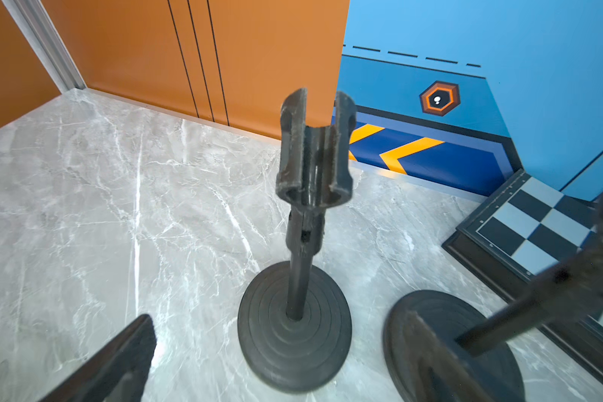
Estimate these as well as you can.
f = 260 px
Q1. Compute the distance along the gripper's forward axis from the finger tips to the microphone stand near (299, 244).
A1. Around 6.2 cm

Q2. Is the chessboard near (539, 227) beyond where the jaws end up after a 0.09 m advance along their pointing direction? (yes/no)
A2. Yes

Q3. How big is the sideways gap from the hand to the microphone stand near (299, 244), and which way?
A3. Right: 1.0 cm

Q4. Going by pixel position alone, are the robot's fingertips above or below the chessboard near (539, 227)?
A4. Below

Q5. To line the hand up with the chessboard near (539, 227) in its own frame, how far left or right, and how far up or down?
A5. Right: 29.0 cm; down: 8.3 cm

